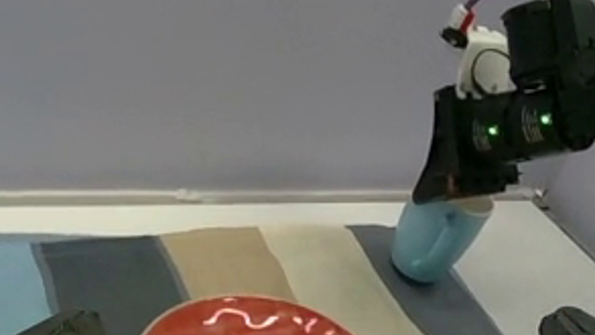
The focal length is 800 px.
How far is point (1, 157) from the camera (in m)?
0.751
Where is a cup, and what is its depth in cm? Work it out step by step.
Pixel: (433, 244)
Edges: (393, 245), (476, 238)
Size in the image = √((476 − 393)² + (245 − 238)²) = 83 px
True size ≈ 8.4 cm
Distance = focal length × true size ÷ size in the image = 800 × 8.4 ÷ 83 = 81.0 cm
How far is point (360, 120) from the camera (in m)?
0.927
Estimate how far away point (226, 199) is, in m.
0.878
